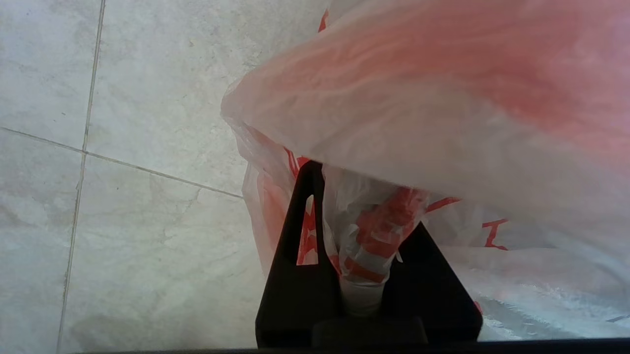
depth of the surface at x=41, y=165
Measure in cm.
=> 32
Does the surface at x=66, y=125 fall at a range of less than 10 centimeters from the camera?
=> no
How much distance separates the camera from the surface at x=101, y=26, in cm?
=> 28
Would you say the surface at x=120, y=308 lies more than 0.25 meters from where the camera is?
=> yes
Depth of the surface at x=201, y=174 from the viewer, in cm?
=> 35
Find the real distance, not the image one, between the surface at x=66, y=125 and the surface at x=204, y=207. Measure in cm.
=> 15
